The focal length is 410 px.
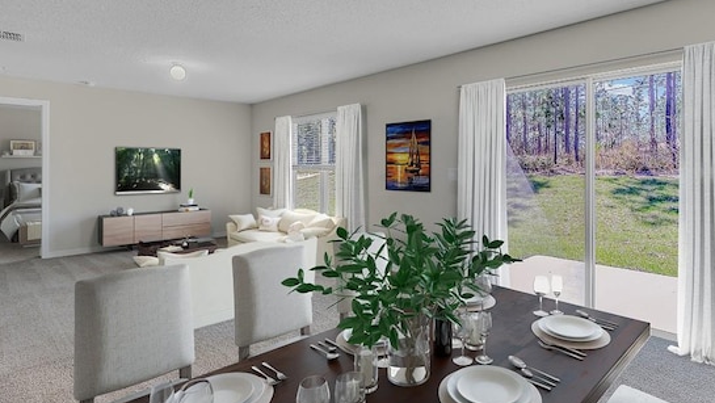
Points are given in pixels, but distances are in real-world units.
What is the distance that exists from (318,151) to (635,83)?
15.0 feet

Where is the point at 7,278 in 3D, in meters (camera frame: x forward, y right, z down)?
(5.24, -4.30, 0.96)

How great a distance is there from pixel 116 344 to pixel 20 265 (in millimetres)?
5773

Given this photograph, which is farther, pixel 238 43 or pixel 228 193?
pixel 228 193

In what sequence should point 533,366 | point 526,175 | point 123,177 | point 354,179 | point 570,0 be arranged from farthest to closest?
1. point 123,177
2. point 354,179
3. point 526,175
4. point 570,0
5. point 533,366

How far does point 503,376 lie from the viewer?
1306 mm

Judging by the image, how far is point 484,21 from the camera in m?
3.53

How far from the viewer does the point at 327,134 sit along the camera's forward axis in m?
6.58

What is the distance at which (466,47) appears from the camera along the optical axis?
14.0ft

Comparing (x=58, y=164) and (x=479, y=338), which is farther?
(x=58, y=164)

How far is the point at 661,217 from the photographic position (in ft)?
10.7

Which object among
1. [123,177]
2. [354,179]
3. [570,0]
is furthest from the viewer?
[123,177]

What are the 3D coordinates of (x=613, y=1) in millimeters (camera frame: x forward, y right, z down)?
(3065, 1980, -1541)

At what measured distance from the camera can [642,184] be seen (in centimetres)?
334

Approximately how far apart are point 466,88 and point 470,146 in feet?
2.05

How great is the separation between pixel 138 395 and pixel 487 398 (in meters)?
1.22

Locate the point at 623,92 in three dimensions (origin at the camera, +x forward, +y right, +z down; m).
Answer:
(3.38, 2.28, -0.93)

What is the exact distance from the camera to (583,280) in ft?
11.9

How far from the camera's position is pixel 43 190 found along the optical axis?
6356 millimetres

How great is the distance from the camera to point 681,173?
296 centimetres

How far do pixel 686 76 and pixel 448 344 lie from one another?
2.91m

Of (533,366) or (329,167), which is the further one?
(329,167)

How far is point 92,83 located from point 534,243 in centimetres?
658
